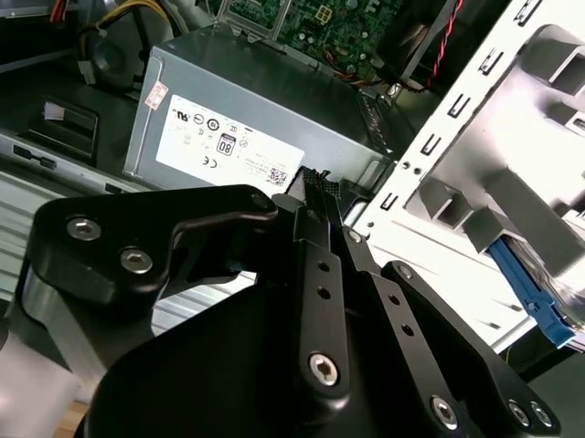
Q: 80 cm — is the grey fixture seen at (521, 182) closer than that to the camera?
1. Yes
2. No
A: 1
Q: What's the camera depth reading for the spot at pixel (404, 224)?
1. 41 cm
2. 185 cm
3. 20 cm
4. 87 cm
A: 1
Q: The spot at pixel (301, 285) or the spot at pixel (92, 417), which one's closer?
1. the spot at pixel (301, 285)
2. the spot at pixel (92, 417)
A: 2
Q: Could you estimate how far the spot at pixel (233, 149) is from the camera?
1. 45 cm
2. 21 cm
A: 2
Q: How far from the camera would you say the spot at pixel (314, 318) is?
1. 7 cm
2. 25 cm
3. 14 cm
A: 1
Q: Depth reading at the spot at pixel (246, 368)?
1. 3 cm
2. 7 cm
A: 2
